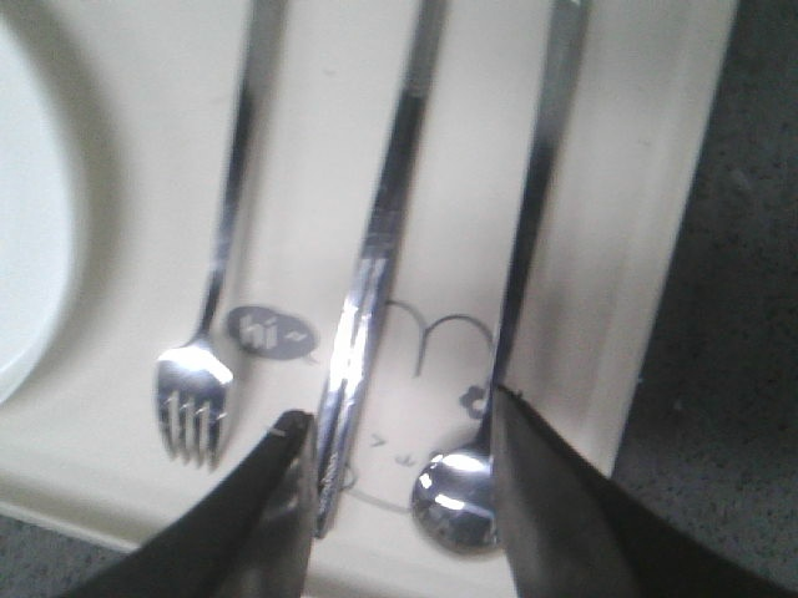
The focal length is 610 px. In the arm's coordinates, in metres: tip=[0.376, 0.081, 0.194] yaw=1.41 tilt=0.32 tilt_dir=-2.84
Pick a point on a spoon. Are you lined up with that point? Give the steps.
Spoon: at (453, 510)
Spot straight below the gripper: (444, 368)
Error right in the image ≈ 0.002 m
Error up in the image ≈ -0.047 m
Image right, in the arm's axes = (cos(yaw), sin(yaw)) = (cos(1.41), sin(1.41)) = (0.160, 0.987)
Image up, in the arm's axes = (-sin(yaw), cos(yaw)) = (-0.987, 0.160)
Move = error right × image right + error up × image up = 0.002 × (0.160, 0.987) + (-0.047) × (-0.987, 0.160) = (0.047, -0.006) m
New position = tip + move = (0.376, 0.081) + (0.047, -0.006) = (0.423, 0.075) m
Distance to move = √(0.047² + (-0.006)²) = 0.047 m
Lined up (within 0.02 m)? 0.047 ≥ 0.02, so no
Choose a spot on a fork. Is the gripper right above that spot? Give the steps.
Fork: at (192, 379)
Spot straight below the gripper: (444, 368)
Error right in the image ≈ -0.083 m
Error up in the image ≈ -0.003 m
Image right, in the arm's axes = (cos(yaw), sin(yaw)) = (cos(1.41), sin(1.41)) = (0.160, 0.987)
Image up, in the arm's axes = (-sin(yaw), cos(yaw)) = (-0.987, 0.160)
Move = error right × image right + error up × image up = -0.083 × (0.160, 0.987) + (-0.003) × (-0.987, 0.160) = (-0.010, -0.082) m
New position = tip + move = (0.376, 0.081) + (-0.010, -0.082) = (0.366, -0.001) m
Distance to move = √((-0.010)² + (-0.082)²) = 0.083 m
Lined up (within 0.02 m)? 0.083 ≥ 0.02, so no
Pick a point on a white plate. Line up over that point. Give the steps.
White plate: at (38, 211)
Spot straight below the gripper: (444, 368)
Error right in the image ≈ -0.130 m
Error up in the image ≈ 0.053 m
Image right, in the arm's axes = (cos(yaw), sin(yaw)) = (cos(1.41), sin(1.41)) = (0.160, 0.987)
Image up, in the arm's axes = (-sin(yaw), cos(yaw)) = (-0.987, 0.160)
Move = error right × image right + error up × image up = -0.130 × (0.160, 0.987) + 0.053 × (-0.987, 0.160) = (-0.073, -0.120) m
New position = tip + move = (0.376, 0.081) + (-0.073, -0.120) = (0.303, -0.039) m
Distance to move = √((-0.073)² + (-0.120)²) = 0.140 m
Lined up before moving (within 0.02 m)? 0.140 ≥ 0.02, so no
